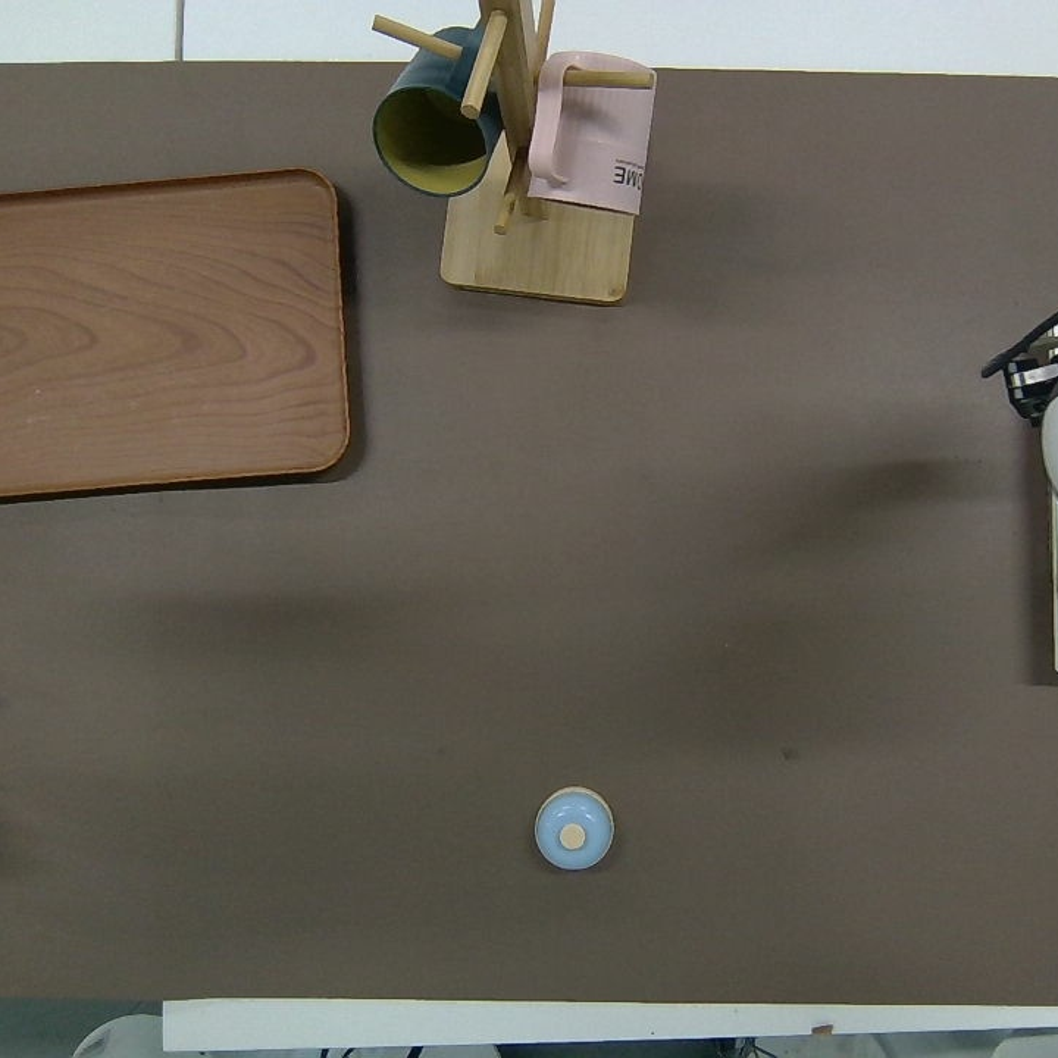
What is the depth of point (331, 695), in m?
0.841
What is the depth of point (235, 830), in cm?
82.7
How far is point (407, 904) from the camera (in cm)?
82.2
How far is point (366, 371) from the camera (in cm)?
86.7
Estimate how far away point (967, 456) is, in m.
0.859
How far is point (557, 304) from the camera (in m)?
0.871
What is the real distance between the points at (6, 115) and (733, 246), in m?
0.651
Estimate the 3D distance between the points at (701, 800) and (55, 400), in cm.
64.3
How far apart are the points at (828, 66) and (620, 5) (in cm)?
19.2
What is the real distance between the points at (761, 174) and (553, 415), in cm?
28.3
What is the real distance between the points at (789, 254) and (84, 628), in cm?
68.2
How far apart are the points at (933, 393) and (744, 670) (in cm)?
29.1
